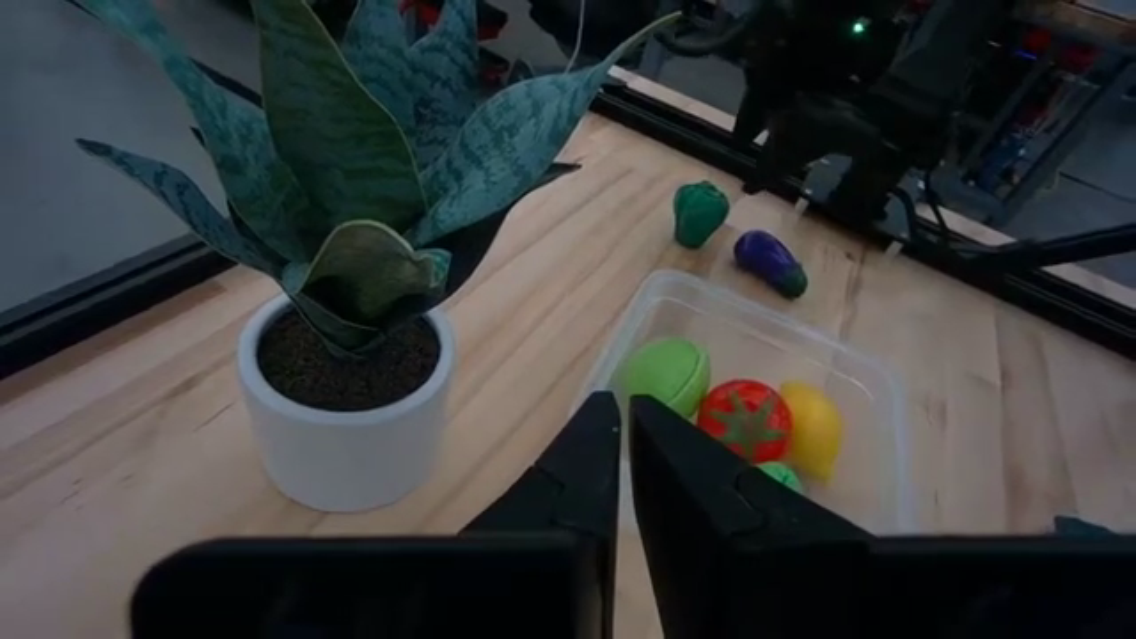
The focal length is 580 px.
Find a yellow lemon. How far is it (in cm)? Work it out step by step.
Pixel: (819, 425)
Endpoints: (808, 385), (818, 479)
Apparent size = sqrt((818 - 808)^2 + (479 - 385)^2) = 95 px
Actual size ≈ 5.7 cm
Distance = focal length * actual size / apparent size = 580 * 5.7 / 95 = 34.8 cm
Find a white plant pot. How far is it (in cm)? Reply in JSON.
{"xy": [348, 460], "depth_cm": 26.1}
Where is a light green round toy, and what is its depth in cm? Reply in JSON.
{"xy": [664, 371], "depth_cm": 35.2}
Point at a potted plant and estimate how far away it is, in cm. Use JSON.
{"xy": [377, 171], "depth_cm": 18.9}
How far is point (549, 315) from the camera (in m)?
0.436
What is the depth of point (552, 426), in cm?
35.9
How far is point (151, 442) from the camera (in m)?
0.292
